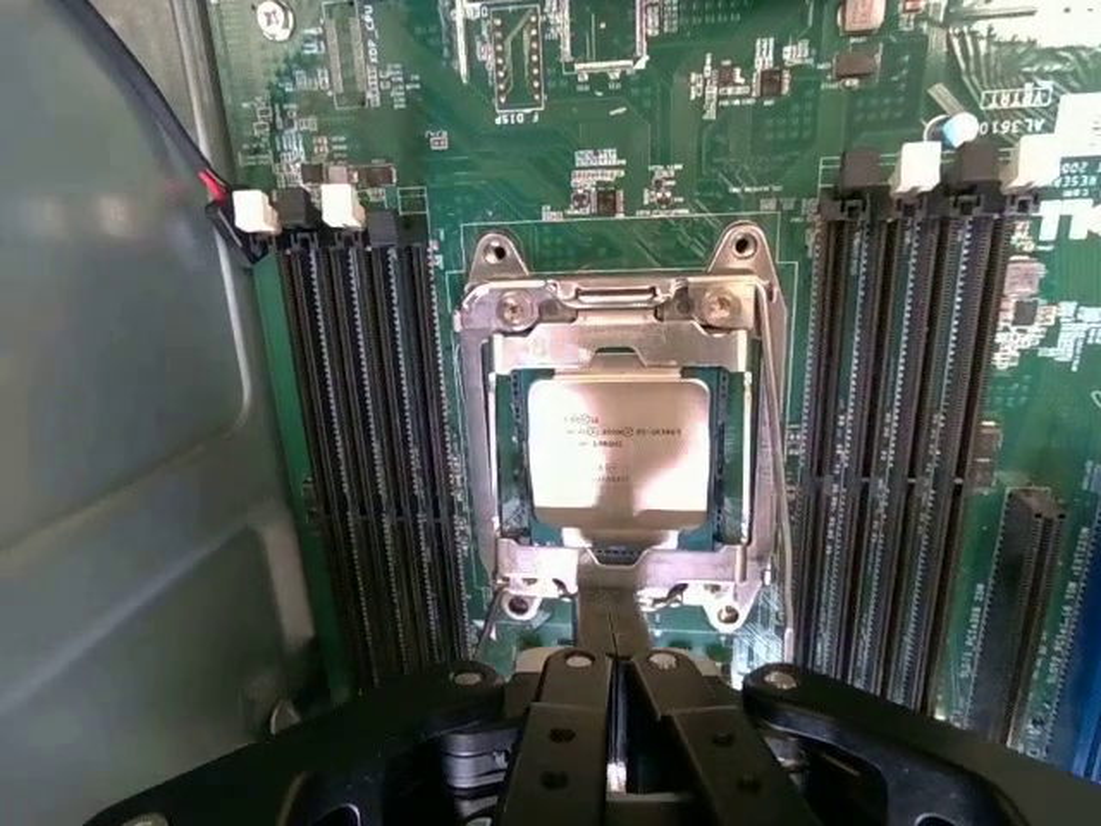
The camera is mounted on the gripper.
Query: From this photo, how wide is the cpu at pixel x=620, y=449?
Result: 0.043 m
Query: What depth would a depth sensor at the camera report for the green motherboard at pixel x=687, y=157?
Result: 0.145 m
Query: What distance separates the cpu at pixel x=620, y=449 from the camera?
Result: 0.160 m
